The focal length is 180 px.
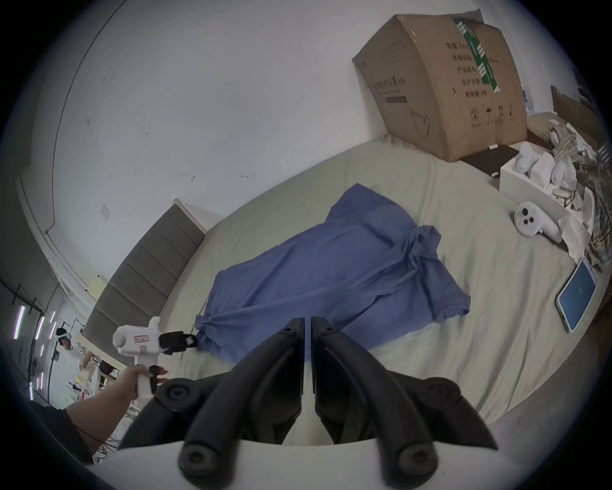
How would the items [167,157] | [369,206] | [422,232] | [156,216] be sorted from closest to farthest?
1. [422,232]
2. [369,206]
3. [167,157]
4. [156,216]

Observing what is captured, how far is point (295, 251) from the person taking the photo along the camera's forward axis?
1.646 feet

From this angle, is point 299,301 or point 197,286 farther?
point 197,286

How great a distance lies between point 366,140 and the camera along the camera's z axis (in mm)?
927

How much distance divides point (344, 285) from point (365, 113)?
1.00 meters

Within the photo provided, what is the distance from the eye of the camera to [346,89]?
0.73 metres

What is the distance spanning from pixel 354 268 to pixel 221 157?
3.620 ft

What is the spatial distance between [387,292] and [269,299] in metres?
0.27

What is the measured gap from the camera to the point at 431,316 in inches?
8.47

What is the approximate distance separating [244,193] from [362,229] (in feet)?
3.26

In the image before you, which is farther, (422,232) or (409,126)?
(409,126)

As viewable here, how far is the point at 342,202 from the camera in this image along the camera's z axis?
1.757 feet

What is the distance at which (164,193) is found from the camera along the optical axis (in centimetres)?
113.8

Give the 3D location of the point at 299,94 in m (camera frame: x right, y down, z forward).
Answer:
(-0.038, -0.826, 0.768)

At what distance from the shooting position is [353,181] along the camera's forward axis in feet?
2.05

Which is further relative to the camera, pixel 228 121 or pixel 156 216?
pixel 156 216

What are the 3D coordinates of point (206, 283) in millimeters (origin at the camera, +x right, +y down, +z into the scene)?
(-414, 158, 671)

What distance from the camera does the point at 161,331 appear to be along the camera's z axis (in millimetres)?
611

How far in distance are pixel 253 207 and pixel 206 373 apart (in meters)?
0.89

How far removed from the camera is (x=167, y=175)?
104.7 cm

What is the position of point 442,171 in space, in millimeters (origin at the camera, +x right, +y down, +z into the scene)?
(410, -223, 412)

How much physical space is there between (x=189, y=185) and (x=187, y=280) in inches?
28.71

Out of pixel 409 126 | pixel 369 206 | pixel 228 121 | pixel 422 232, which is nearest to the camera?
pixel 422 232
